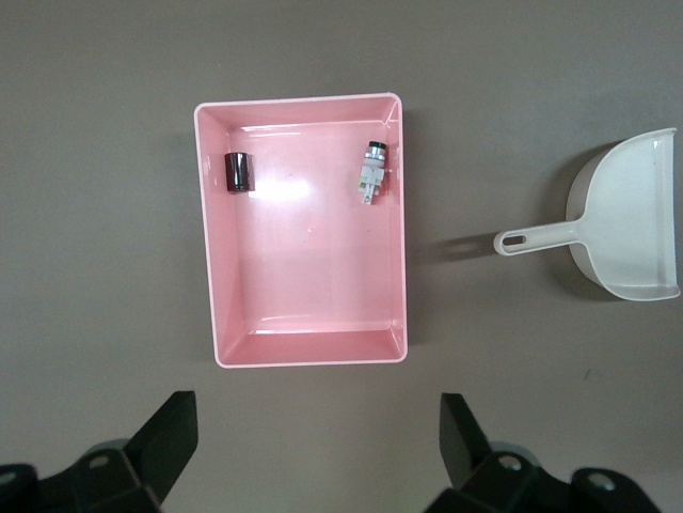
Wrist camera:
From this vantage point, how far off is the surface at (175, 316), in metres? About 0.612 metres.
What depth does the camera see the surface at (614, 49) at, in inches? About 22.2 inches.
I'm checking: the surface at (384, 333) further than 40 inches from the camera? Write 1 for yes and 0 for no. 0
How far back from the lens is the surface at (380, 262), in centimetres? About 60.2 centimetres.
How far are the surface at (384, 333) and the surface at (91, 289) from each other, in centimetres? About 43.9 centimetres.
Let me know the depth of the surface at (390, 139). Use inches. About 22.0 inches.
